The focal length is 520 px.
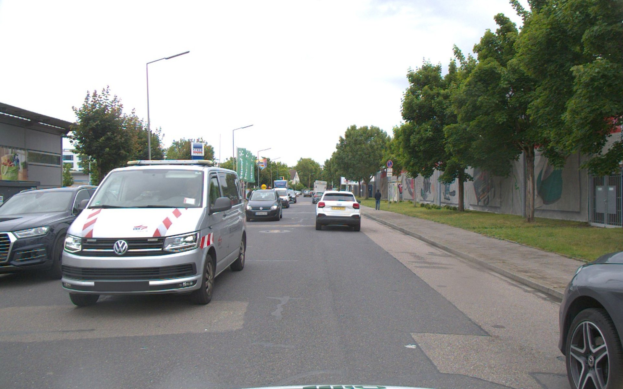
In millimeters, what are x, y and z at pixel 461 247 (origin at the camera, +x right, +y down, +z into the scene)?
(4061, 1511, 14701)

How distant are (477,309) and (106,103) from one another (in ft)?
78.2

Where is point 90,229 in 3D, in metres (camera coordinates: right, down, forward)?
(-2.98, 0.48, 6.89)

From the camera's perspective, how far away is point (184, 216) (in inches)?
283

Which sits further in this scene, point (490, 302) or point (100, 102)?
point (100, 102)

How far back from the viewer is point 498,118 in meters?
21.2

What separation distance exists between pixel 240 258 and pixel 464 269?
15.6 ft

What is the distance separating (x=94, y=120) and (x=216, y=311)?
2227 centimetres

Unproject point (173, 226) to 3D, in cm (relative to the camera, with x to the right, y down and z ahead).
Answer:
(-191, 45, 700)

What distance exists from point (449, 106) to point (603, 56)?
16.3 meters

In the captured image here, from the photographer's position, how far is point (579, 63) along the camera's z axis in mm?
13877

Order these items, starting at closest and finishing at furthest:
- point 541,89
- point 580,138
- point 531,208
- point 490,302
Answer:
point 490,302 → point 580,138 → point 541,89 → point 531,208

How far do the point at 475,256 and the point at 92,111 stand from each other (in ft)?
69.4

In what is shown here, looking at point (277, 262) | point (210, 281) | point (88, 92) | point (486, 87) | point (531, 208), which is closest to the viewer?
point (210, 281)

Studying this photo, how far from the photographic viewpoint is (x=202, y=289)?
7.17 metres

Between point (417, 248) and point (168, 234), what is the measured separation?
945 centimetres

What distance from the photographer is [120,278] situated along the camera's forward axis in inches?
263

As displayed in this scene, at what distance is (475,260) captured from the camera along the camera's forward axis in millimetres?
12679

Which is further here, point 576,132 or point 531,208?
point 531,208

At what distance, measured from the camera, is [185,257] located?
6.83 meters

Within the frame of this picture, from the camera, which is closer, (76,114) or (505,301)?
(505,301)

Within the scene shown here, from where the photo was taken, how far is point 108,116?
27315mm

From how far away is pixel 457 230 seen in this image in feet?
65.0
